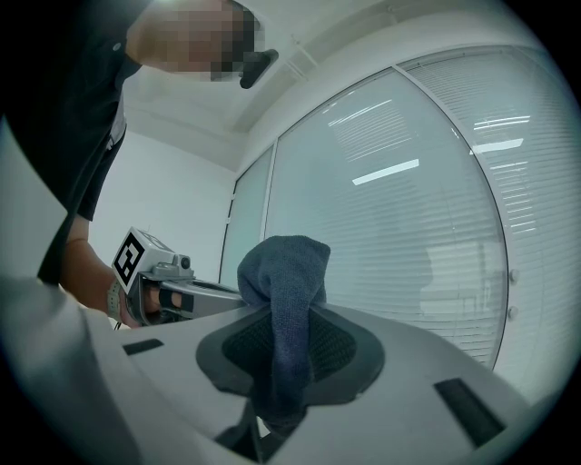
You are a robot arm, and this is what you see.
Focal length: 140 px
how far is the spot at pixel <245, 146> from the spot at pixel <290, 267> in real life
about 234 cm

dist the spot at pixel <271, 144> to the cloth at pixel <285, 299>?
about 139 cm

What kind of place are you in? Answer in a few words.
A white room with glass panels

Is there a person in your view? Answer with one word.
Yes

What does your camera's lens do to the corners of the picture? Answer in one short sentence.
The wide fisheye view leaves the corners dark.

